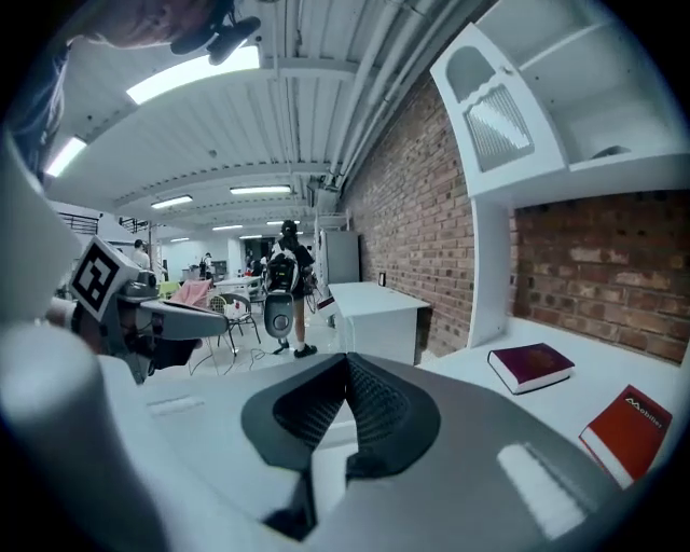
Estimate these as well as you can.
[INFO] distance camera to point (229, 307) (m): 1.7
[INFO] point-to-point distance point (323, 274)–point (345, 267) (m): 0.3
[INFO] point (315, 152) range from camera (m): 2.2
